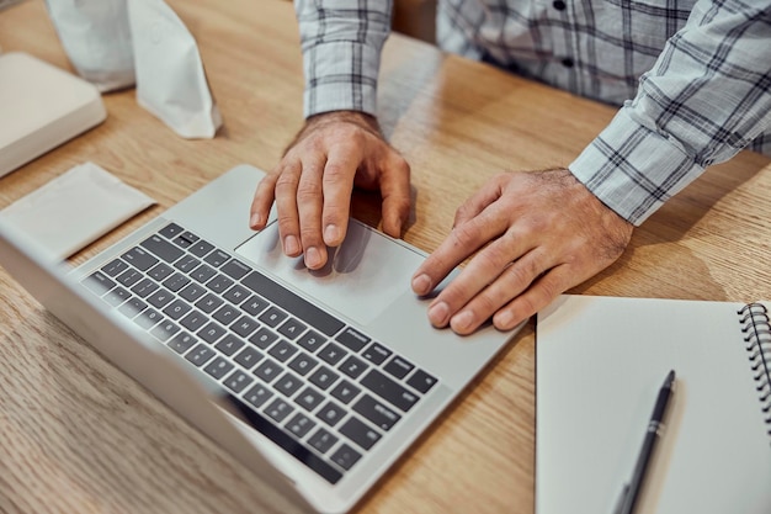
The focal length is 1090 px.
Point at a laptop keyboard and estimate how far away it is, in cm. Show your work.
Pixel: (265, 349)
Endpoints: (117, 258), (391, 428)
Size in pixels = √((391 - 117)² + (428 - 258)²) = 322 px
True size ≈ 23.5 cm
Depth = focal length × true size / size in pixels = 1090 × 23.5 / 322 = 79.5 cm
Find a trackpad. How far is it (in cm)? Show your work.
Pixel: (344, 269)
Endpoints: (235, 252), (410, 279)
Size in pixels = √((410 - 235)² + (279 - 252)²) = 177 px
True size ≈ 14.0 cm
Depth = focal length × true size / size in pixels = 1090 × 14.0 / 177 = 86.2 cm
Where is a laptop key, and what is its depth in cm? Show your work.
Pixel: (292, 303)
Endpoints: (245, 276), (339, 330)
Size in pixels = √((339 - 245)² + (330 - 276)²) = 108 px
True size ≈ 8.2 cm
Depth = focal length × true size / size in pixels = 1090 × 8.2 / 108 = 82.8 cm
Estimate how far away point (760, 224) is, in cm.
89.8
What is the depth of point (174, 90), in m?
1.04
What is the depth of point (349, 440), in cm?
73.7
